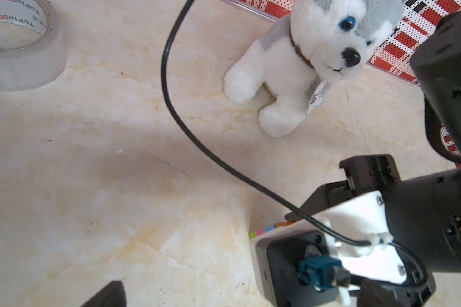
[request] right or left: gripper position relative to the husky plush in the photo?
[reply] Left
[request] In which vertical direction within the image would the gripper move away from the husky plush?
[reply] Down
